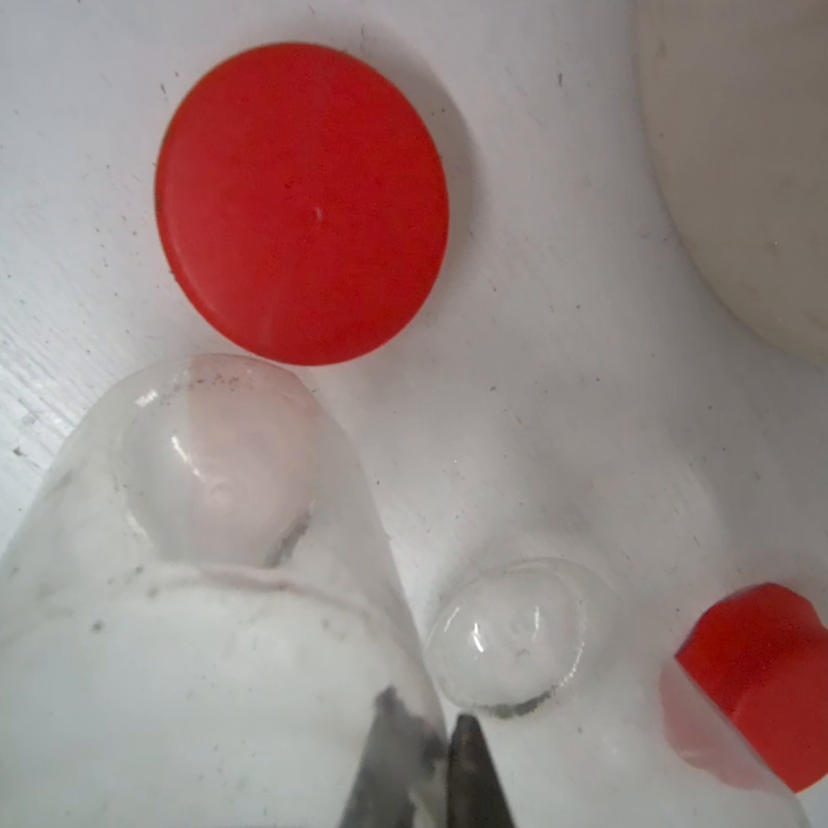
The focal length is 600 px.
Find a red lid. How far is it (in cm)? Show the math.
Pixel: (298, 184)
Edge pixels: (155, 204), (447, 204)
Apparent size = 447 - 155 = 292 px
Real size ≈ 6.3 cm
Distance = focal length × real size / apparent size = 600 × 6.3 / 292 = 12.9 cm
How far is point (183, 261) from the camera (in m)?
0.127
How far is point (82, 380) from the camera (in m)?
0.157
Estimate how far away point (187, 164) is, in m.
0.122
